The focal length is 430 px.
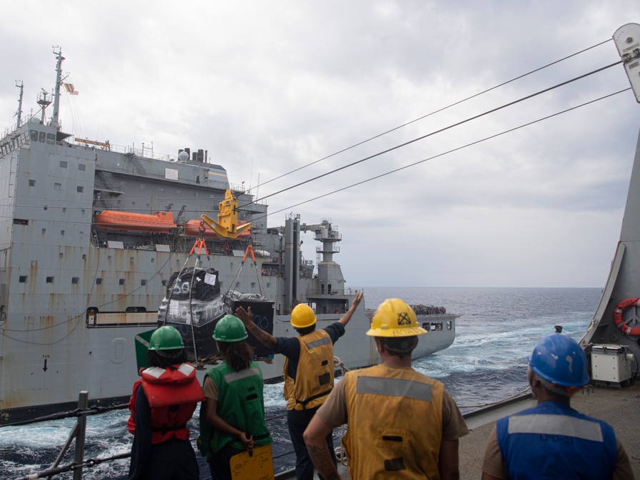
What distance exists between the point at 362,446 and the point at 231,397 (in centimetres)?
118

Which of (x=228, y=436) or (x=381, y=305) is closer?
(x=381, y=305)

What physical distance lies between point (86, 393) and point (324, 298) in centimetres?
2243

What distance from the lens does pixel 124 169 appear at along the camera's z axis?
59.2 ft

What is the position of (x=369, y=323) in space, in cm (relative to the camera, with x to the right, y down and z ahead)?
(271, 461, 2379)

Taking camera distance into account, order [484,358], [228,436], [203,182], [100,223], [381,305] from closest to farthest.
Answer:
1. [381,305]
2. [228,436]
3. [100,223]
4. [203,182]
5. [484,358]

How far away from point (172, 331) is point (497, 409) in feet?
16.3

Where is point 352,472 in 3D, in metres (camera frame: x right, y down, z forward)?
(0.16, 1.16, 2.15)

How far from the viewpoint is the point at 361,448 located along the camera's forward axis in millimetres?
2016

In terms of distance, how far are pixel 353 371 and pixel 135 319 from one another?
1476 cm

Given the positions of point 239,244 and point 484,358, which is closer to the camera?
point 239,244

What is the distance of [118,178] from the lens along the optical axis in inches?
708

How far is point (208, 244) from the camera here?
1945 cm

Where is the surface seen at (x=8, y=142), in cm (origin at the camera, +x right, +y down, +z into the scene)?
(-1178, -369, 1601)

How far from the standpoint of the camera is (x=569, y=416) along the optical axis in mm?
1841

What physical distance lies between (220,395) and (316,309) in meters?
23.0

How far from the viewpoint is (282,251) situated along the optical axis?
78.5 ft

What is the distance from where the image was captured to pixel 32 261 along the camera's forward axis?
547 inches

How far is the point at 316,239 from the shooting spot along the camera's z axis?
90.3 ft

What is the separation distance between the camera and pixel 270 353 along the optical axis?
15.7ft

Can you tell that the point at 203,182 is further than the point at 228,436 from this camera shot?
Yes

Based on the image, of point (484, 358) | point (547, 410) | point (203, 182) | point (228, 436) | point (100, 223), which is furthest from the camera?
point (484, 358)

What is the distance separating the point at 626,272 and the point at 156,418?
8341 mm
